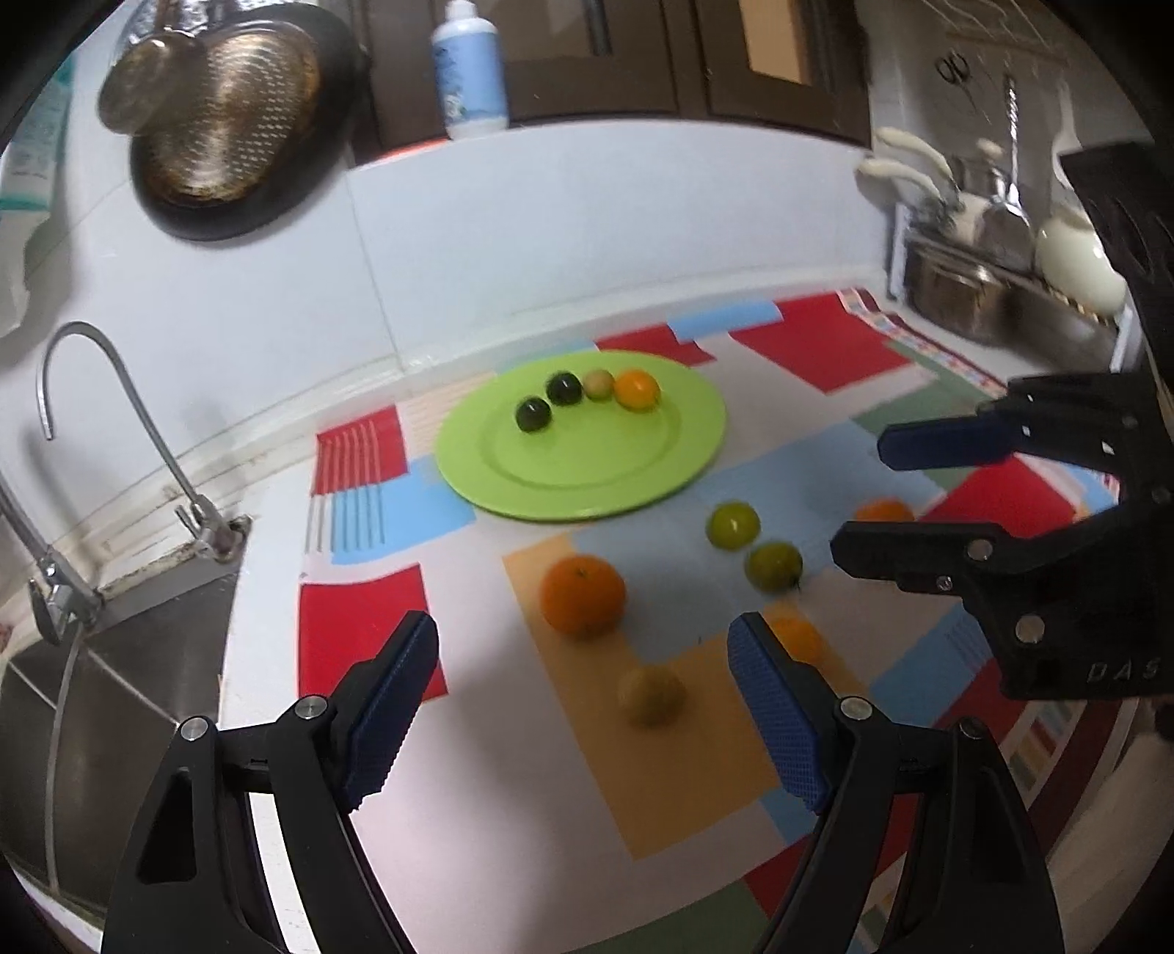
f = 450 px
Would you say the orange near [580, 594] is narrower than 90 millimeters? Answer: yes
Okay, so there's the orange near [580, 594]. Is the green plate near [601, 459] closer to the camera than that, or farther? Answer: farther
Is the dark round fruit near [564, 389] at a larger or smaller distance from the camera than the orange near [580, 594]? Say farther or closer. Answer: farther
Given that the dark round fruit near [564, 389] won't move, must the orange-yellow fruit near [870, 508] go left or right to reach it? Answer: left
Toward the dark round fruit near [564, 389]: does the orange-yellow fruit near [870, 508] go closer to the camera or farther from the camera? Answer: farther
Look at the green plate near [601, 459]: is the orange-yellow fruit near [870, 508] to its left or its right in the photo? Answer: right
